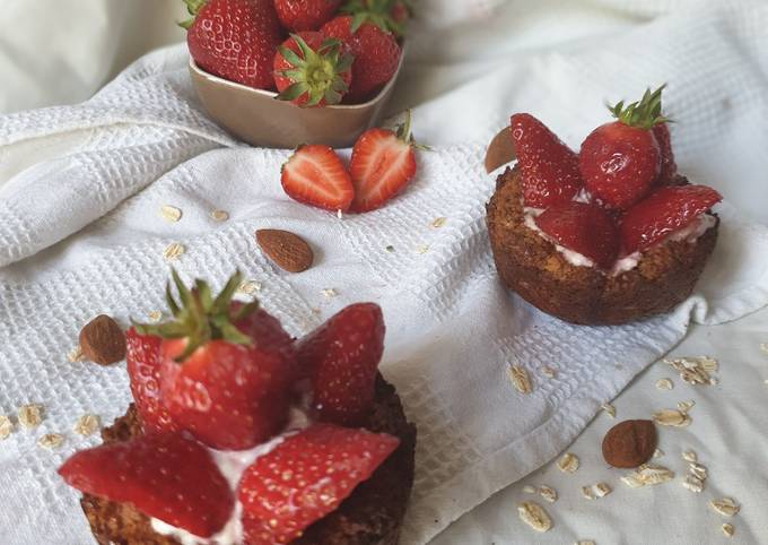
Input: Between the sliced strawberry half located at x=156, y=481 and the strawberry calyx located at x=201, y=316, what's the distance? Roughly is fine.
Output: I'd say 44 mm.
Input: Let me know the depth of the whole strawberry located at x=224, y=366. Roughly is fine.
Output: Maybe 307 mm.
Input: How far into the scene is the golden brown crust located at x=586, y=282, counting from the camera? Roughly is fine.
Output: Approximately 406 mm.
